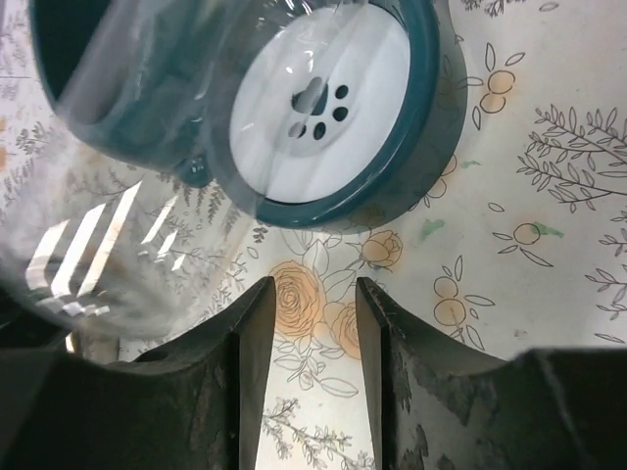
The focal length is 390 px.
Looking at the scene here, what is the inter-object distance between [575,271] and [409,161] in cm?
6.9

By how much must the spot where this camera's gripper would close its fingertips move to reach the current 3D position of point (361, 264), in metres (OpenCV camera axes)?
(0.022, -0.008, 0.028)

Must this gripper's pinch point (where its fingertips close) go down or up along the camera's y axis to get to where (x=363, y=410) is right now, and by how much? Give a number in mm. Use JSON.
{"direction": "down", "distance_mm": 60}

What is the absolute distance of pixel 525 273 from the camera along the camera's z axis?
140 millimetres

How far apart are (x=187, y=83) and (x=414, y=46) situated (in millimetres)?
111

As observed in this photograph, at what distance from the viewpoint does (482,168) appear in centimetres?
14.9

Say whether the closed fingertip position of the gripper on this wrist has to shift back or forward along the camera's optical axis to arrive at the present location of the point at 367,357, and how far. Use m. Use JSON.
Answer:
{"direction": "back", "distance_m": 0.035}

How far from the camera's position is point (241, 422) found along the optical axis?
0.087 meters

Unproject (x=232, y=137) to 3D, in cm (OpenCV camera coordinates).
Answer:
(-4.0, -4.8, 18.2)

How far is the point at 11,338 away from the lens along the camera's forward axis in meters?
0.184

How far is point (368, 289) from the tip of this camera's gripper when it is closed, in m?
0.029

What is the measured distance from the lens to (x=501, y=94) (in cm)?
14.5

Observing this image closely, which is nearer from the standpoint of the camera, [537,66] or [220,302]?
[537,66]

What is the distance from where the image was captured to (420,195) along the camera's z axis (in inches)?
6.18

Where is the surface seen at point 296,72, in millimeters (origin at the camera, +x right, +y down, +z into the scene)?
(-10, -76, 176)

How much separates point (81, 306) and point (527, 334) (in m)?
0.221

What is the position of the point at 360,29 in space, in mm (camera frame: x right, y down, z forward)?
(17, -86, 156)

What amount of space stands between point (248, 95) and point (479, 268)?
0.427ft

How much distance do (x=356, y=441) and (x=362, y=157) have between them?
13.0cm

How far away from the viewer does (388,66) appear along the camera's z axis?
0.141 meters

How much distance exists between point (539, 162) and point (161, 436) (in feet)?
0.473

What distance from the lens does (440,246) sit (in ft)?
0.516

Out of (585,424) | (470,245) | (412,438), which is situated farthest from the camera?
(470,245)

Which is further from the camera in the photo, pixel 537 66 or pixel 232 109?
pixel 232 109

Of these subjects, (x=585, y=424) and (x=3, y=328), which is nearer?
(x=585, y=424)

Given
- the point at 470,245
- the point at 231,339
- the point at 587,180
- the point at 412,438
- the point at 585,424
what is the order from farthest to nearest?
1. the point at 470,245
2. the point at 587,180
3. the point at 231,339
4. the point at 412,438
5. the point at 585,424

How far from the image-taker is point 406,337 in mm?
87
